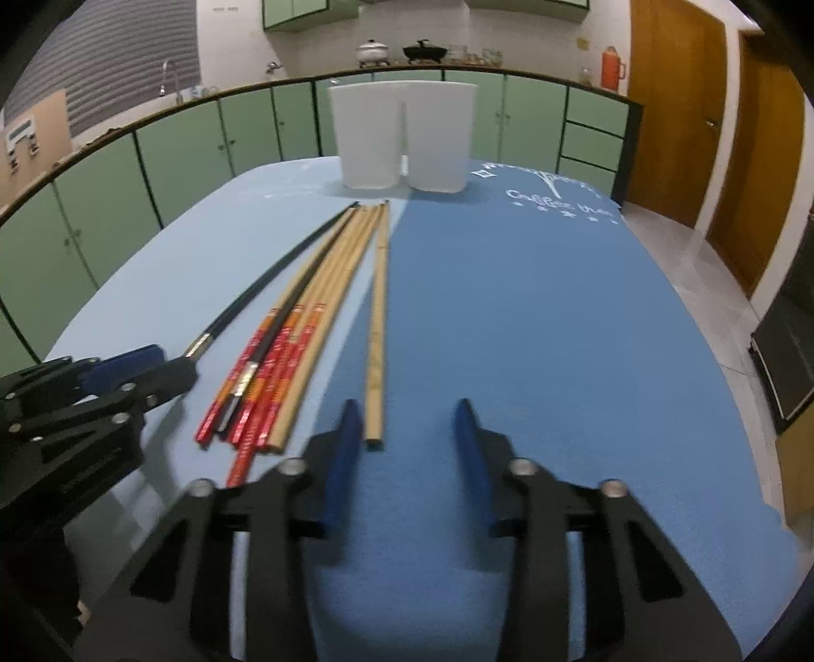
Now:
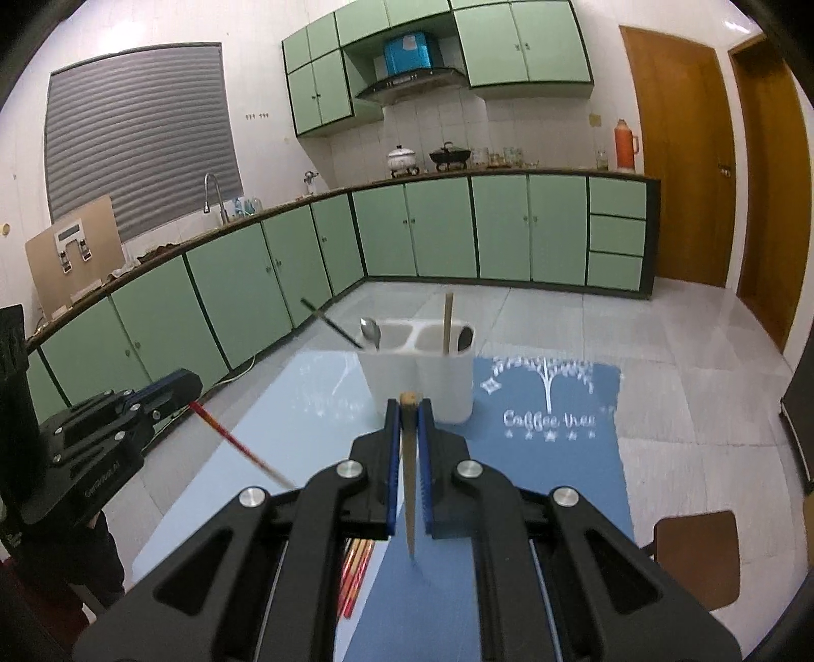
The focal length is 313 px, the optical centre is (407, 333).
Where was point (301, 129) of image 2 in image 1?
[270, 22]
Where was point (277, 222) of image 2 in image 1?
[235, 102]
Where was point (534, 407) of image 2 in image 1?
[541, 193]
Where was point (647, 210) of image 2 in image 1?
[626, 129]
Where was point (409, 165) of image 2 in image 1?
[379, 58]
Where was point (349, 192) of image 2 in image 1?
[312, 81]
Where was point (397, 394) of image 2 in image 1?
[373, 148]
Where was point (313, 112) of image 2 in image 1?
[285, 6]
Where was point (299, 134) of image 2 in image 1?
[267, 27]
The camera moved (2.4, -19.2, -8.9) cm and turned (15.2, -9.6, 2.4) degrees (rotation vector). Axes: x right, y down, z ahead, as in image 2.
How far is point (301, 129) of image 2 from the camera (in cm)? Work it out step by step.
Same point in image 1: (270, 22)
Lens distortion: too large to triangulate
Estimated depth ≈ 212.2 cm
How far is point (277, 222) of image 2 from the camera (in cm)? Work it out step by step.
Same point in image 1: (235, 102)
Lens distortion: too large to triangulate
Estimated depth ≈ 162.2 cm
